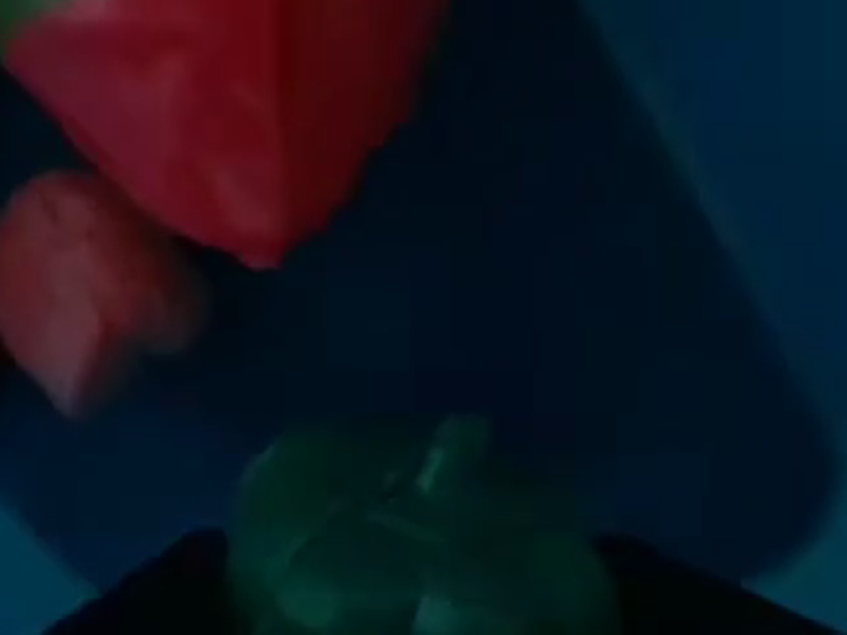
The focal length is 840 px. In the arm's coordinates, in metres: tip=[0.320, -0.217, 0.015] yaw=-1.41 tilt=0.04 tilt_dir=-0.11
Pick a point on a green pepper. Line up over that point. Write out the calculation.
Green pepper: pixel (410, 623)
Spot straight below the gripper: (409, 576)
Error right in the picture: about -0.003 m
Error up in the picture: about 0.008 m, after correcting for the viewing angle (in raw pixels, the point is below the landing spot)
Picture right, in the arm's axes = (cos(yaw), sin(yaw)) = (cos(-1.41), sin(-1.41)) = (0.160, -0.987)
Picture up, in the arm's axes = (-sin(yaw), cos(yaw)) = (0.987, 0.160)
Move = error right * picture right + error up * picture up = -0.003 * (0.160, -0.987) + 0.008 * (0.987, 0.160) = (0.007, 0.004) m
Goal = tip + move = (0.320, -0.217) + (0.007, 0.004) = (0.327, -0.213) m
Length of the move = sqrt(0.007^2 + 0.004^2) = 0.008 m
Already lined up (within 0.02 m)? 0.008 < 0.02, so yes
